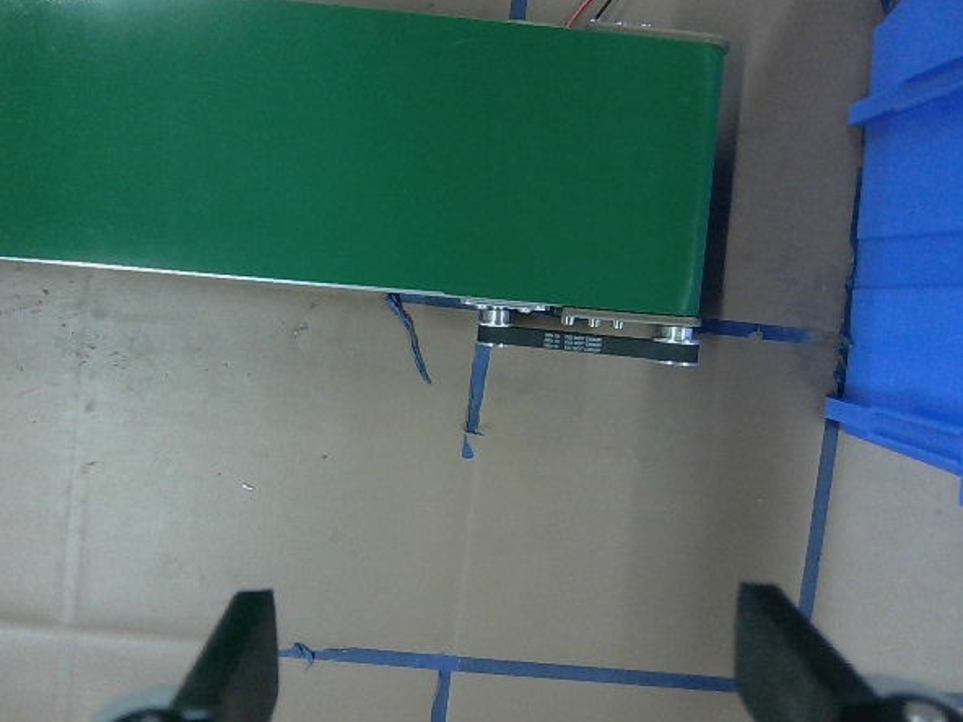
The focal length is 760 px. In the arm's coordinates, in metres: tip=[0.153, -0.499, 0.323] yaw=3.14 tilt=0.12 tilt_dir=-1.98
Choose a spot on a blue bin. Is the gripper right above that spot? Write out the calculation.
Blue bin: pixel (900, 404)
Where the gripper would land: (442, 421)
Offset right in the picture ≈ 0.261 m
Offset up in the picture ≈ 0.009 m
Picture right, in the arm's axes = (cos(yaw), sin(yaw)) = (cos(3.14), sin(3.14)) = (-1.000, 0.002)
Picture up, in the arm's axes = (-sin(yaw), cos(yaw)) = (-0.002, -1.000)
Move = offset right * picture right + offset up * picture up = 0.261 * (-1.000, 0.002) + 0.009 * (-0.002, -1.000) = (-0.261, -0.008) m
New position = tip + move = (0.153, -0.499) + (-0.261, -0.008) = (-0.108, -0.507) m
Length of the move = sqrt((-0.261)^2 + (-0.008)^2) = 0.261 m
Lined up (within 0.02 m)? 0.261 >= 0.02, so no
